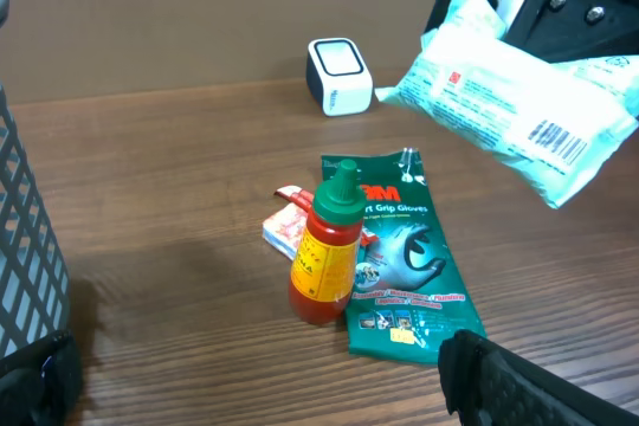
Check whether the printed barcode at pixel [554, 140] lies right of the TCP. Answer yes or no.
Yes

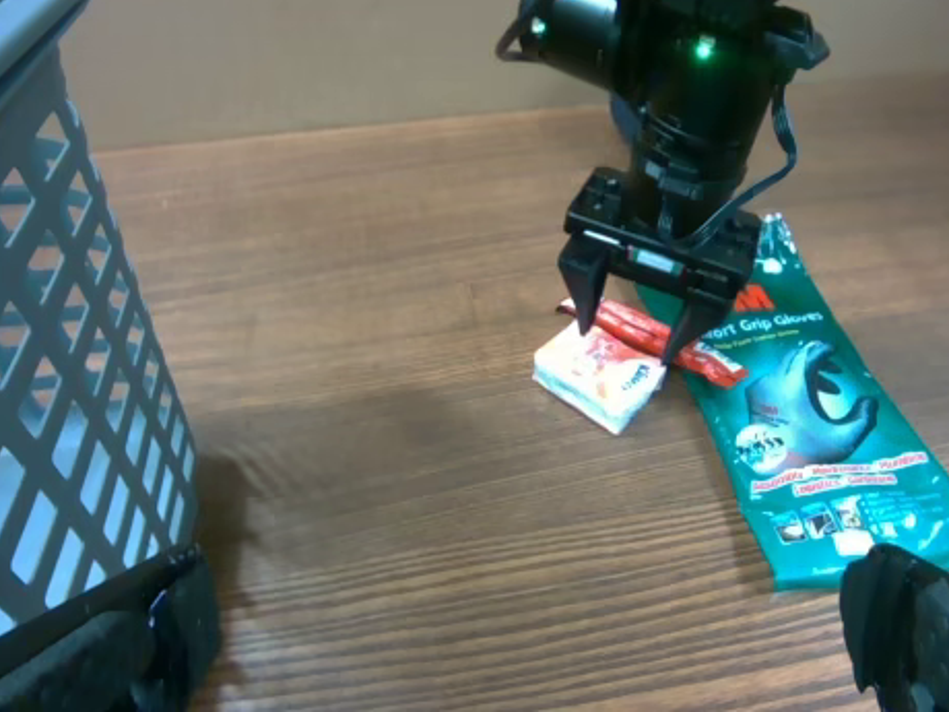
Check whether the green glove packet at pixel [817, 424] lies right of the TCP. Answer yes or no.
Yes

